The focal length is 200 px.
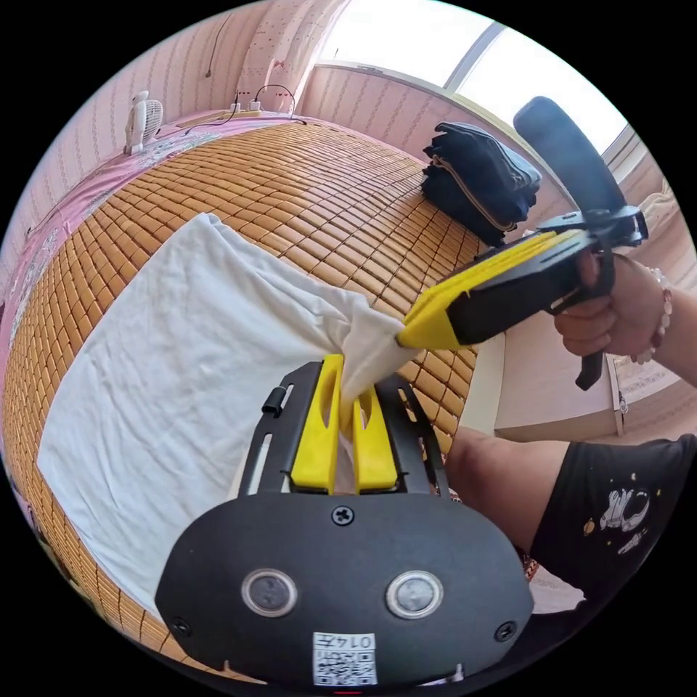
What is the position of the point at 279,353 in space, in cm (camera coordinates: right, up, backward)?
(-5.9, 0.1, -16.2)

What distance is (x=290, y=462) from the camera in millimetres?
63

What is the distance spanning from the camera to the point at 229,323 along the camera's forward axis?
6.19 inches

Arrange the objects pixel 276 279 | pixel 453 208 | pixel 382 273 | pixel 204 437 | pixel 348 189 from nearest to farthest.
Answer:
pixel 204 437, pixel 276 279, pixel 382 273, pixel 348 189, pixel 453 208

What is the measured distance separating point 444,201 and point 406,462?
50.8cm

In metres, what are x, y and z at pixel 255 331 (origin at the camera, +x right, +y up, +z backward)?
(-0.081, 0.021, -0.162)

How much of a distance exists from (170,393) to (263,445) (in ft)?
0.41

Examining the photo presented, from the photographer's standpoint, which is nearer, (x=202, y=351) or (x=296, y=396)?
(x=296, y=396)

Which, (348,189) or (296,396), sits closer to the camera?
(296,396)

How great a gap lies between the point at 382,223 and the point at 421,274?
0.10m

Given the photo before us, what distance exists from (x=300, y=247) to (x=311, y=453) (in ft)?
0.70

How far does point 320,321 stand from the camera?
6.90 inches

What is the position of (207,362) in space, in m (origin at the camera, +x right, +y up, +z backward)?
(-0.117, -0.006, -0.142)

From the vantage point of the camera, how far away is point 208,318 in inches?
6.00

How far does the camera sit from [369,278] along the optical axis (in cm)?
21.9

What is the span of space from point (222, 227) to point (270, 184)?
128mm

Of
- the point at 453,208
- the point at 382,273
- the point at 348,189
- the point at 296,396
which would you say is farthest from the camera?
the point at 453,208

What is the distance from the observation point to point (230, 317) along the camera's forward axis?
0.521 ft

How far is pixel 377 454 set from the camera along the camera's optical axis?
0.07 metres

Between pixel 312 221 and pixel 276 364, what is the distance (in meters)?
0.19

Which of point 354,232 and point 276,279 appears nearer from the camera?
point 276,279

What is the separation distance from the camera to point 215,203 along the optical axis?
0.628 ft

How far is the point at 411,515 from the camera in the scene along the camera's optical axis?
4.5 cm
